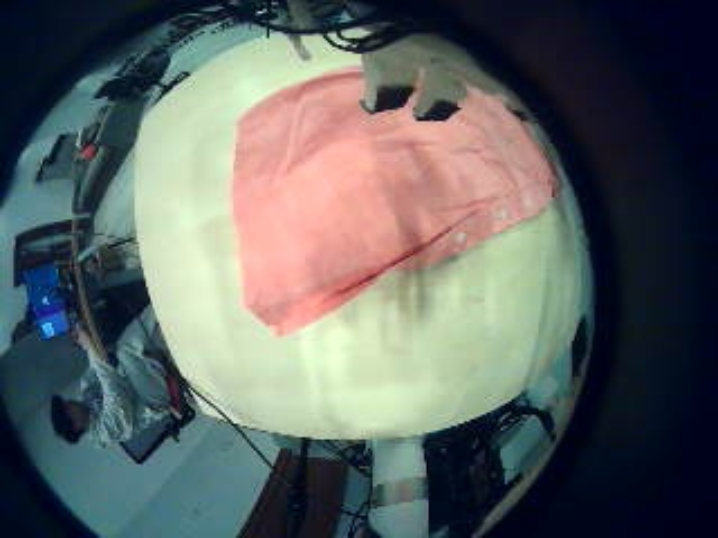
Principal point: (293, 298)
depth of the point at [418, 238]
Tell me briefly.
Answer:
Somewhere near 11.3 cm.
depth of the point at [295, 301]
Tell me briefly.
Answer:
Somewhere near 15.7 cm.
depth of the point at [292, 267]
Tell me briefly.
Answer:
Somewhere near 15.1 cm.
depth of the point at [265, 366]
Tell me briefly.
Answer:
Somewhere near 22.0 cm.
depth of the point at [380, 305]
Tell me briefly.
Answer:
Somewhere near 15.5 cm.
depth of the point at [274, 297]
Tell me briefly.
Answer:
Somewhere near 16.3 cm.
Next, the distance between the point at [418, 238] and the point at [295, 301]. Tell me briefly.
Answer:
Approximately 12.1 cm.
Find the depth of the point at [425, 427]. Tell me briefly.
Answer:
Its depth is about 17.8 cm.
